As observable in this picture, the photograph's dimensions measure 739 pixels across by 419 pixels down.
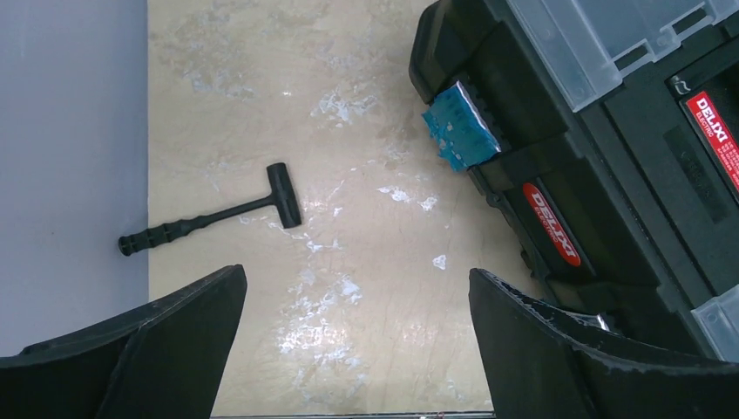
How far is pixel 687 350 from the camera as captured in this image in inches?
9.82

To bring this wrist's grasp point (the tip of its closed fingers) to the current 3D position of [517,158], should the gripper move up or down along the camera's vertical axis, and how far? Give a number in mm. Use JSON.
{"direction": "up", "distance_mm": 64}

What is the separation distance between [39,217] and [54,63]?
0.132 metres

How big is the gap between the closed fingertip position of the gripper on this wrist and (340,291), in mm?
301

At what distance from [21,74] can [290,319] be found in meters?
0.326

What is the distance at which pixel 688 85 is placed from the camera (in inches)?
9.43

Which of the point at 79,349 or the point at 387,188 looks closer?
the point at 79,349

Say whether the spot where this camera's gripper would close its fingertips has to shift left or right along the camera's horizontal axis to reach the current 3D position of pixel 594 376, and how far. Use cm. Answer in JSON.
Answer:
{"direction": "right", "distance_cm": 4.5}

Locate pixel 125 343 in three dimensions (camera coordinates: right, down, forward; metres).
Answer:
(-0.051, 0.027, 0.076)

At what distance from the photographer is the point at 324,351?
44.0cm

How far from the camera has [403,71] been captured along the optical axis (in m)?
0.438

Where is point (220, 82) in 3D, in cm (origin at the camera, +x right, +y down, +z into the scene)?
(-17.7, -14.8, 43.0)

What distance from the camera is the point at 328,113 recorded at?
436 millimetres

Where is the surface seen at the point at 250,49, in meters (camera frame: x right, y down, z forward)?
(-0.143, -0.186, 0.431)

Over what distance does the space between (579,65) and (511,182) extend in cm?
10.3

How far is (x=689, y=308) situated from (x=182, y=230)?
459mm

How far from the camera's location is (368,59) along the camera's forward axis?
1.432 feet

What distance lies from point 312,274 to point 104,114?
0.272 metres

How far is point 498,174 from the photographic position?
0.319 meters

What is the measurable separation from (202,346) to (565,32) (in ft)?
0.843

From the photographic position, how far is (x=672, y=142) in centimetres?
24.0

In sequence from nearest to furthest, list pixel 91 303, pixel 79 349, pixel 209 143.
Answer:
pixel 79 349
pixel 91 303
pixel 209 143

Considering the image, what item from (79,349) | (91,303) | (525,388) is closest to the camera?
(79,349)

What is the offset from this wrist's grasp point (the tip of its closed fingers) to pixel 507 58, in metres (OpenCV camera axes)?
(0.095, -0.125, 0.099)

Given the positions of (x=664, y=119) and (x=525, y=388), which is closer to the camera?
(x=525, y=388)

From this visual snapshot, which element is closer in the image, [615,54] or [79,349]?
[79,349]

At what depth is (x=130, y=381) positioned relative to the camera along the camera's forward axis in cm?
7.7
